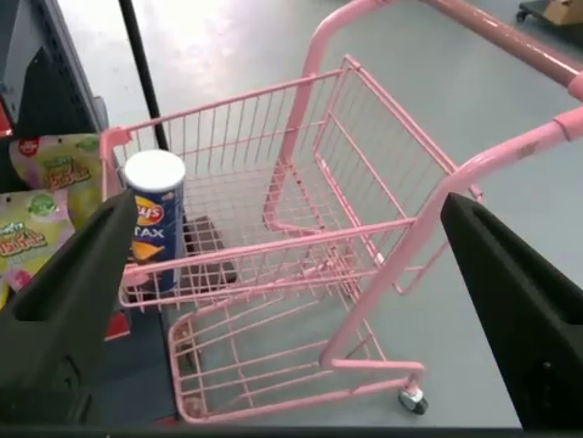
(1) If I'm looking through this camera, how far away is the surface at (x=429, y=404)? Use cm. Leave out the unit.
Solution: 106.8
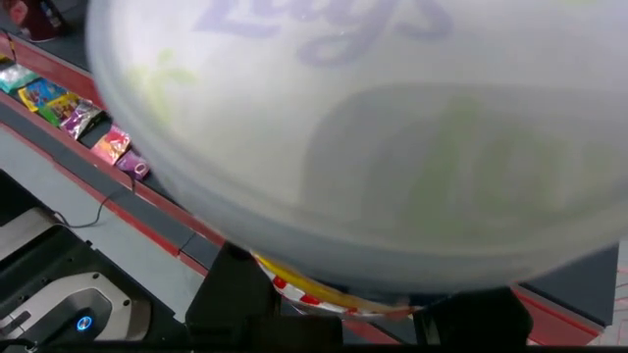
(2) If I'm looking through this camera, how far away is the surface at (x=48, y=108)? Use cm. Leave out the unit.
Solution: 101.2
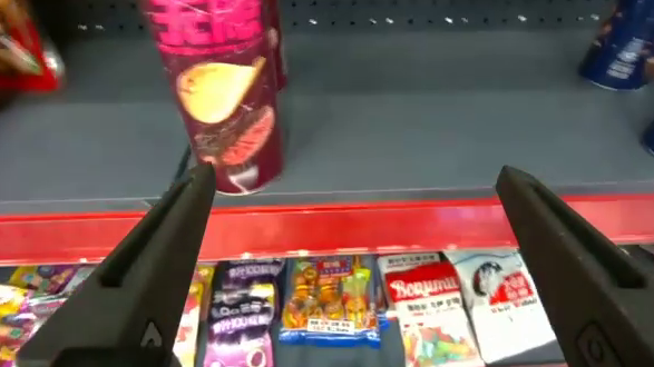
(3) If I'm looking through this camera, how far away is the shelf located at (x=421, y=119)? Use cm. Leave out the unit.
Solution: 33.6
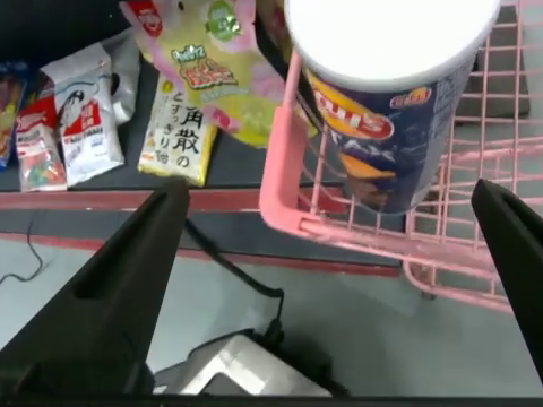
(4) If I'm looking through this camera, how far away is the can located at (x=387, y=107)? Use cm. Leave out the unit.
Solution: 14.1
